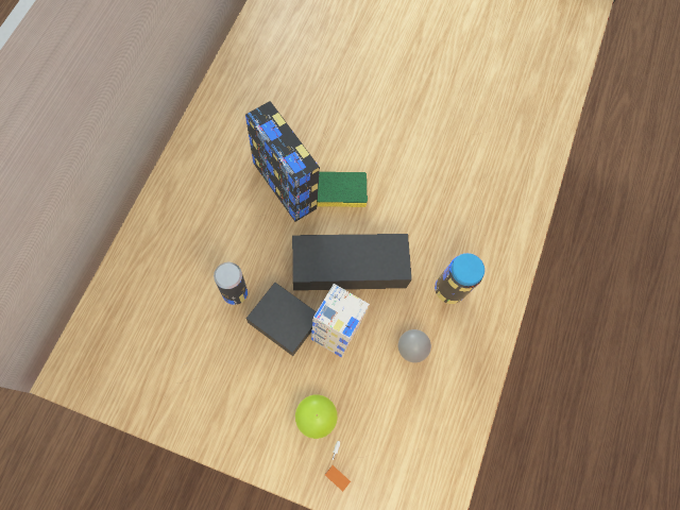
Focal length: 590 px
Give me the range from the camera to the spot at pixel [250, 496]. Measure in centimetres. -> The depth of the spot at pixel [250, 496] is 179.5 centimeters.
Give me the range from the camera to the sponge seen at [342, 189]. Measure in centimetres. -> The depth of the sponge seen at [342, 189] is 128.7 centimeters.
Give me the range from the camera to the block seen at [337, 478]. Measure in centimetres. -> The depth of the block seen at [337, 478] is 111.0 centimeters.
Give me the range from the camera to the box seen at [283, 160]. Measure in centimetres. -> The depth of the box seen at [283, 160] is 110.6 centimeters.
